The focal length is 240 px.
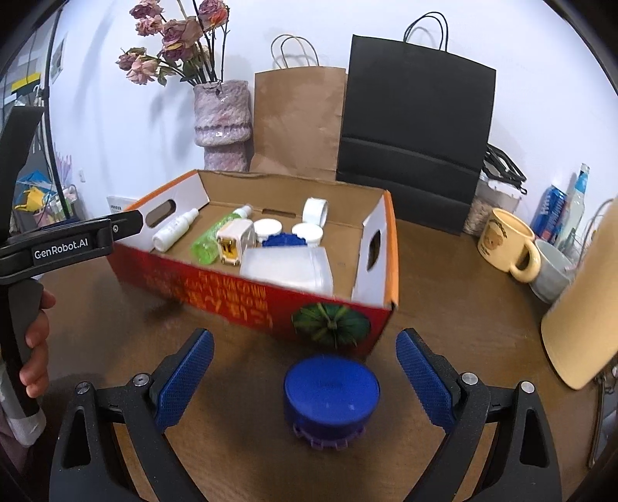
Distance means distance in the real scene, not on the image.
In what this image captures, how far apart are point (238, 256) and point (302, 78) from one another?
368mm

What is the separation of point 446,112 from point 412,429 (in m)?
0.416

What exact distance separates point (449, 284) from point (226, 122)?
1.612 feet

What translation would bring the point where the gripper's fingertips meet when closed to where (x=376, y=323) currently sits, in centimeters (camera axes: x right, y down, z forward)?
(4.8, 0.5, 2.5)

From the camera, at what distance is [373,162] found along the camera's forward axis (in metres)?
0.368

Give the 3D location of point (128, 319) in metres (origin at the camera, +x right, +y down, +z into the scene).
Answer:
(-0.191, 0.061, 0.198)

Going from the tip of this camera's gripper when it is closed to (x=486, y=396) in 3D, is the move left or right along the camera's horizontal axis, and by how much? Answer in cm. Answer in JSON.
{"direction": "right", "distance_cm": 6.0}

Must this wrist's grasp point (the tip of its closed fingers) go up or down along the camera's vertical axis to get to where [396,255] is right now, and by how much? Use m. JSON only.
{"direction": "up", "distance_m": 0.042}

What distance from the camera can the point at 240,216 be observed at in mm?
324

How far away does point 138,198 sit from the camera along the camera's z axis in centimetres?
80.3

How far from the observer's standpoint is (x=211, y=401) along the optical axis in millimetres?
149

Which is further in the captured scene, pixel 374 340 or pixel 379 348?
pixel 379 348

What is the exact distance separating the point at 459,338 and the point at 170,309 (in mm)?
304

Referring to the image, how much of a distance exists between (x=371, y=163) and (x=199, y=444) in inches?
17.03

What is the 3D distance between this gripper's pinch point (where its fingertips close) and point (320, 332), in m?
0.052

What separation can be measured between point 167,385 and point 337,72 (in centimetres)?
49.3

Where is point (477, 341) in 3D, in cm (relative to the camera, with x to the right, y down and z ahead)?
(18.6, 8.6, 19.7)

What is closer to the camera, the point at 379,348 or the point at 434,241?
the point at 379,348

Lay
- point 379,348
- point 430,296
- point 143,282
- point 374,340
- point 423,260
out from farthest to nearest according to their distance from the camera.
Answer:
point 423,260
point 430,296
point 143,282
point 379,348
point 374,340

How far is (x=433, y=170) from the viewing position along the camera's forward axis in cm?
33.5

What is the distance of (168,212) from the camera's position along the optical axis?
316 millimetres

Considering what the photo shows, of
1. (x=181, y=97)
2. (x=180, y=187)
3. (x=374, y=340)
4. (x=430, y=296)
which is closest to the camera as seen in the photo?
(x=374, y=340)

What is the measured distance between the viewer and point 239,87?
378mm

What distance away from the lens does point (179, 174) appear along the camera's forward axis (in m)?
0.660

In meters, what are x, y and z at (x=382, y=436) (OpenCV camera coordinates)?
(0.057, 0.128, 0.133)

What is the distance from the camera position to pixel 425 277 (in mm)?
279
